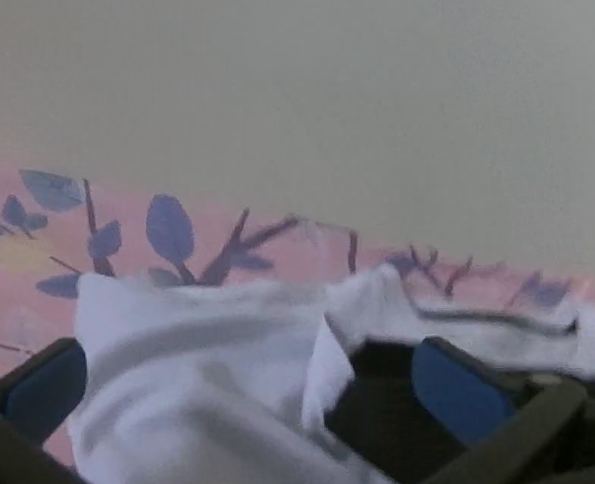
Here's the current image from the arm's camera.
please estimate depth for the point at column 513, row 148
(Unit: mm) About 349 millimeters from the camera.
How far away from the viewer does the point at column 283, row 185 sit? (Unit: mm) The camera is 358 millimeters from the point at column 283, row 185.
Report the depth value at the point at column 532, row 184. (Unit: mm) Approximately 363 millimeters.
